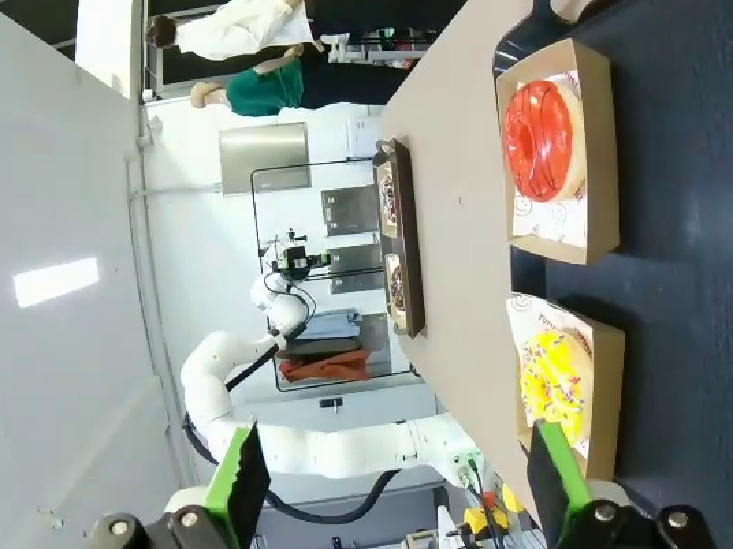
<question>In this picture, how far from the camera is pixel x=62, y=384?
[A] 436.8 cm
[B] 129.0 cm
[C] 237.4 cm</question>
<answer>C</answer>
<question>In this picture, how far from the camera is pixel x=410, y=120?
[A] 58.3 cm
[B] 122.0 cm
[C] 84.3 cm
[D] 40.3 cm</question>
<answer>C</answer>
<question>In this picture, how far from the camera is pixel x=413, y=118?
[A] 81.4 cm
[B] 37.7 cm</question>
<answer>A</answer>
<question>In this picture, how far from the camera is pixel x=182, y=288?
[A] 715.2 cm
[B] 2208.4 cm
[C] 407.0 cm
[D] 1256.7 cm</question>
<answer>C</answer>
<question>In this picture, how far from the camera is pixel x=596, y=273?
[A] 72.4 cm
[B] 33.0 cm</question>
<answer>B</answer>
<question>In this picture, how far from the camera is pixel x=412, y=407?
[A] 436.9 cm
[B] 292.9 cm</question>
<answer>A</answer>
